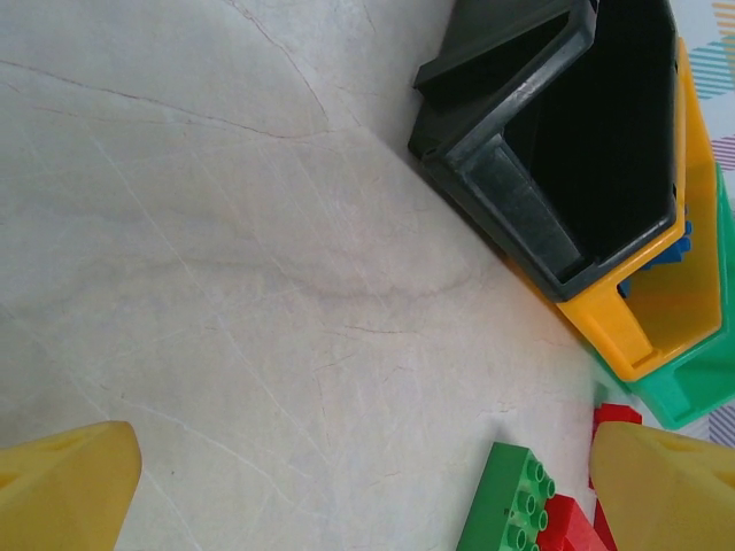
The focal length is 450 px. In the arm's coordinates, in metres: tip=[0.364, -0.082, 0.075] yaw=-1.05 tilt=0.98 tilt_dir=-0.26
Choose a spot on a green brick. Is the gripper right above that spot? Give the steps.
Green brick: at (505, 512)
Spot straight below the gripper: (226, 423)
Gap right in the picture ≈ 0.133 m
Gap up in the picture ≈ -0.052 m
Picture right, in the arm's axes = (cos(yaw), sin(yaw)) = (cos(-1.05), sin(-1.05)) = (0.498, -0.867)
Picture up, in the arm's axes = (-sin(yaw), cos(yaw)) = (0.867, 0.498)
Move = gap right * picture right + gap up * picture up = 0.133 * (0.498, -0.867) + (-0.052) * (0.867, 0.498) = (0.021, -0.141) m
Goal = tip + move = (0.364, -0.082) + (0.021, -0.141) = (0.385, -0.223) m
Length of the move = sqrt(0.021^2 + (-0.141)^2) = 0.143 m
Lined up (within 0.02 m)? 0.143 >= 0.02, so no
